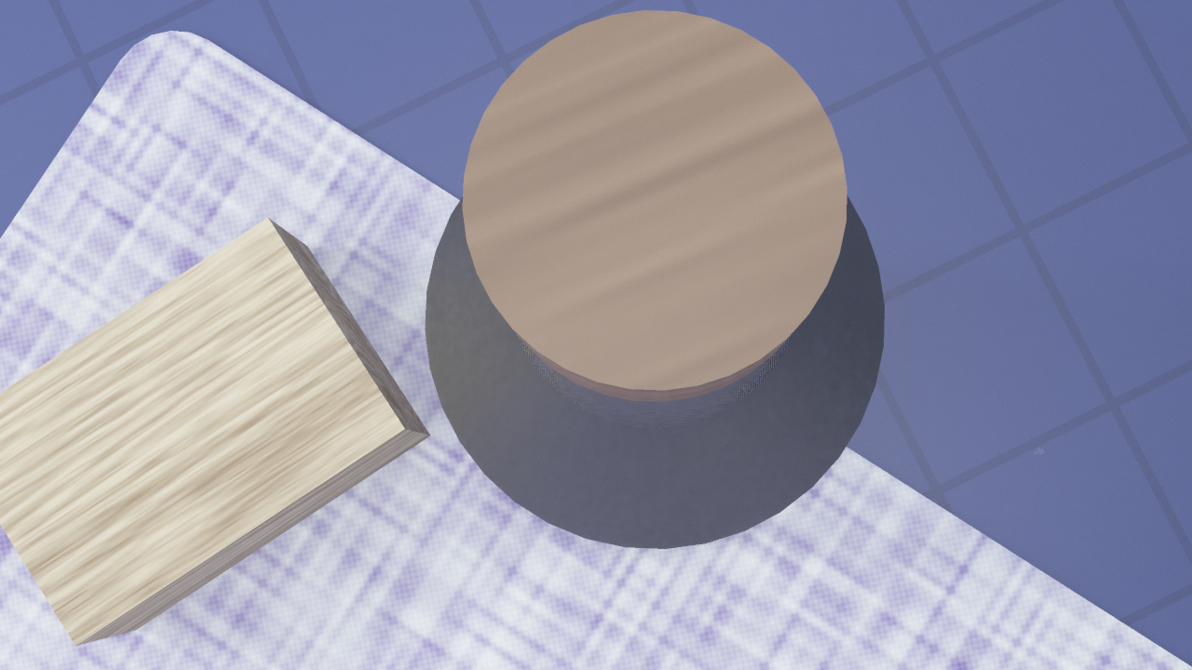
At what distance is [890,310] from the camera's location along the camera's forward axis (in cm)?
36.9

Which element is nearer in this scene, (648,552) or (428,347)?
(428,347)

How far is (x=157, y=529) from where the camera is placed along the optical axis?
0.330 meters

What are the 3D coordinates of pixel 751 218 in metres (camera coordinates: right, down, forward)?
(0.012, -0.009, 0.137)

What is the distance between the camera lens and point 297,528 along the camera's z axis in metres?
0.367

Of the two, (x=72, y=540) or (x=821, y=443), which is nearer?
(x=821, y=443)

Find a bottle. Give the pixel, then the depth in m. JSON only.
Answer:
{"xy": [655, 286], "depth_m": 0.137}

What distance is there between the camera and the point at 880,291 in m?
0.228

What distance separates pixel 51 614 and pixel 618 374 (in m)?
0.264

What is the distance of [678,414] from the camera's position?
17.5 cm

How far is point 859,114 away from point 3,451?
0.185m

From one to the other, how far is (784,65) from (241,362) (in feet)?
0.695

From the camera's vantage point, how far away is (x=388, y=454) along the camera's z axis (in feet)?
1.157

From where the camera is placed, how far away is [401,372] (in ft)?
1.212

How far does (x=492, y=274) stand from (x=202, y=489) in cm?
20.6

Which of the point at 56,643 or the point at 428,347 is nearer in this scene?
the point at 428,347

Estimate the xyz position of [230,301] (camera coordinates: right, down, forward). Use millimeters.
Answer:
(-69, -6, 333)

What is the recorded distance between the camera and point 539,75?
0.455ft
